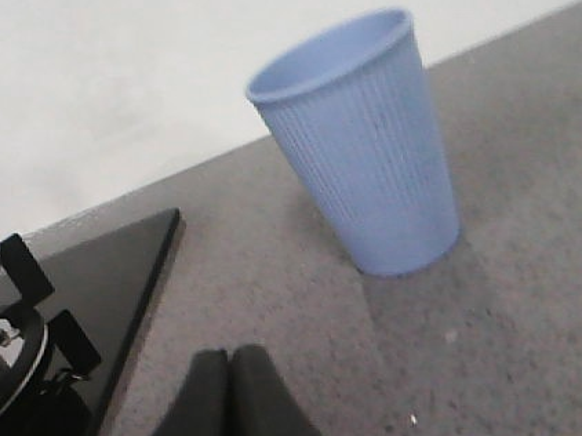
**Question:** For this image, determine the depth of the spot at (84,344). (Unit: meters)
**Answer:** 0.392 m

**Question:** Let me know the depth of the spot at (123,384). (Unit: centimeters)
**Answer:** 35.4 cm

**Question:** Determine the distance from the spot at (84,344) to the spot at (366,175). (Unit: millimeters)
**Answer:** 203 mm

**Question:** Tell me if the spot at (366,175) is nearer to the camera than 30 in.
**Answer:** yes

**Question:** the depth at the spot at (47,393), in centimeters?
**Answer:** 36.2 cm

